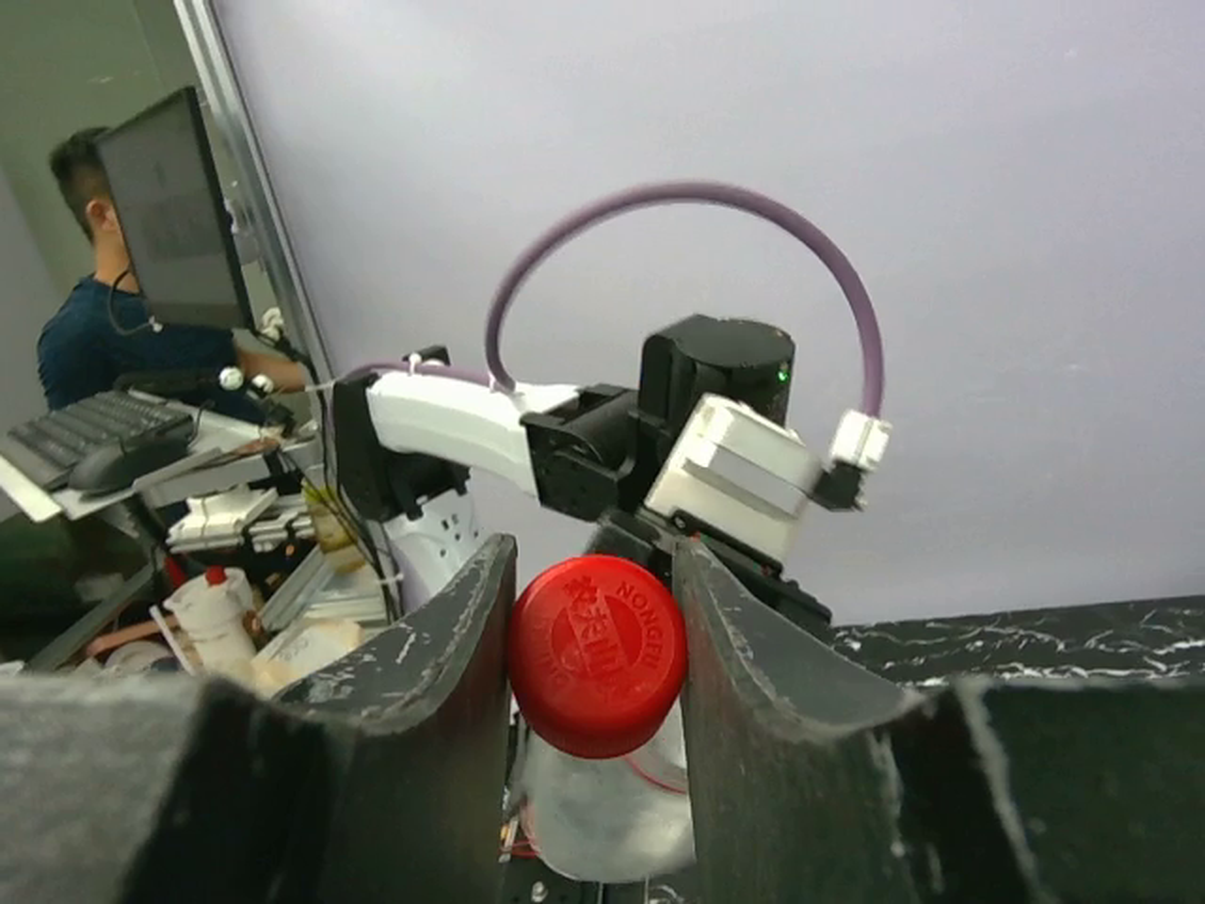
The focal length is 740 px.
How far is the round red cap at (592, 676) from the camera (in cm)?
12.0
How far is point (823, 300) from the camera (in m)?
0.788
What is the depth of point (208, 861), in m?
0.039
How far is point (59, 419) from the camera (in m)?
0.864
